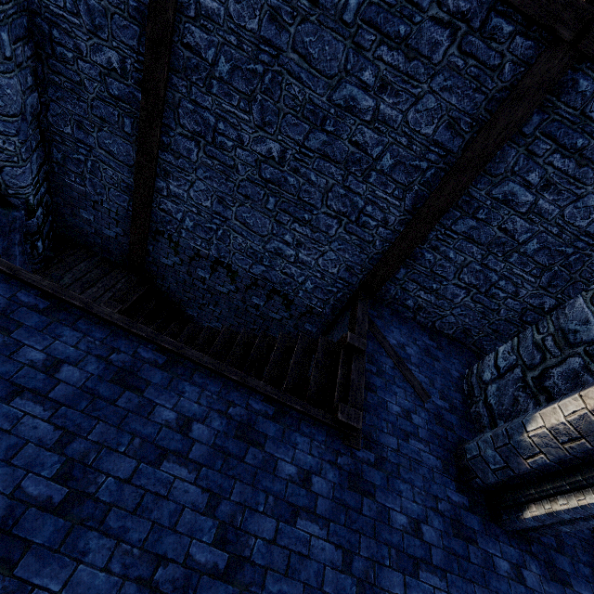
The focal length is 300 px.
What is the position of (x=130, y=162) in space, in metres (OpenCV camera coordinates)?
(-3.36, -2.71, 6.00)

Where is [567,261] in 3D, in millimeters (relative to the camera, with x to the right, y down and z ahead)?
(4811, -635, 5281)

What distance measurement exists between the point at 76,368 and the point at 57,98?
5.48 metres

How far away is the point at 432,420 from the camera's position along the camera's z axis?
4.86 meters

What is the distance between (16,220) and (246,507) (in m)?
6.33

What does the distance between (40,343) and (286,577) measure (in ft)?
11.2

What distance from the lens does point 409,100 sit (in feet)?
14.5

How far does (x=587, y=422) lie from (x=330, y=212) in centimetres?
462

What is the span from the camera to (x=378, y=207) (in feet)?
17.9

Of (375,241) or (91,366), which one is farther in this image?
(375,241)

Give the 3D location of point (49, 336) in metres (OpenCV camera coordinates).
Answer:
(-2.75, 0.44, 3.30)

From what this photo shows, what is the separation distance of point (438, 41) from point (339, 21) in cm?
137

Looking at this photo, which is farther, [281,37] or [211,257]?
[211,257]

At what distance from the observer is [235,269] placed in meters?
7.03

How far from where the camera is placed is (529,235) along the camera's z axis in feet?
16.9

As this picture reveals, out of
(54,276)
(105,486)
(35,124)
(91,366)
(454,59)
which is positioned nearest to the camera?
(105,486)

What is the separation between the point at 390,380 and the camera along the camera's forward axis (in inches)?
200

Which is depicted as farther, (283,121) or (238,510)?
(283,121)

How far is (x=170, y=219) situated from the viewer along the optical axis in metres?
6.59

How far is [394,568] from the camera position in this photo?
317 cm

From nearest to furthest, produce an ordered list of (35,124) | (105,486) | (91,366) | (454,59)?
1. (105,486)
2. (91,366)
3. (454,59)
4. (35,124)

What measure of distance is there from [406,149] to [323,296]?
133 inches

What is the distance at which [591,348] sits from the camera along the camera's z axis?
13.2 ft
